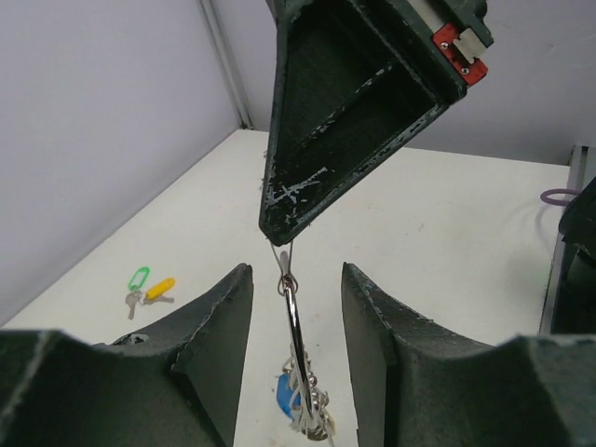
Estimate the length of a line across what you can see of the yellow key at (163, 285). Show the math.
True size ≈ 5.0 cm
Endpoints: (145, 298), (173, 279)
Size in pixels = √((173 - 145)² + (298 - 279)²) = 34 px
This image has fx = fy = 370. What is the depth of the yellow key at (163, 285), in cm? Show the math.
Distance from the camera = focal length × true size / size in pixels = 370 × 5.0 / 34 = 54.4 cm
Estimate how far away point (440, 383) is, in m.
0.048
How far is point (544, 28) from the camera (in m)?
0.520
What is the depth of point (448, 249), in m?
0.500
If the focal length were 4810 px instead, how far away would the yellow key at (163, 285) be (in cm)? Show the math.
Distance from the camera = focal length × true size / size in pixels = 4810 × 5.0 / 34 = 707.4 cm
